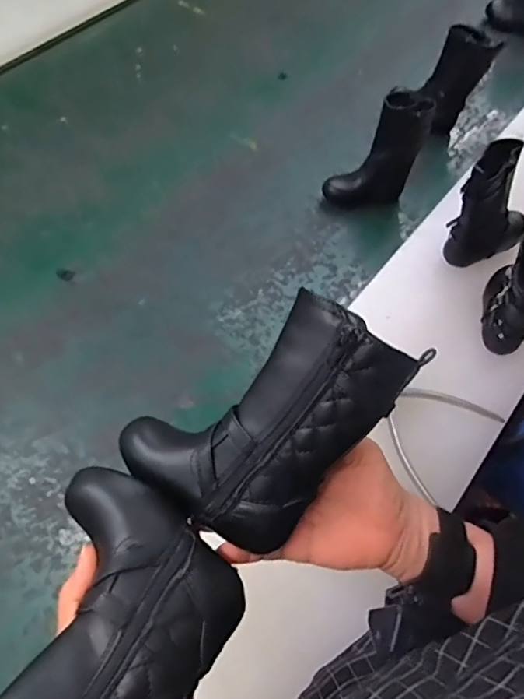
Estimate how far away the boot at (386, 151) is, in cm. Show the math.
Endpoints: (428, 96), (347, 208)
Real span ≈ 21.7 cm
Span in pixels = √((428 − 347)² + (208 − 96)²) = 138 px
Focal length ≈ 520 px
Depth = focal length × real span / span in pixels = 520 × 21.7 / 138 = 81.8 cm
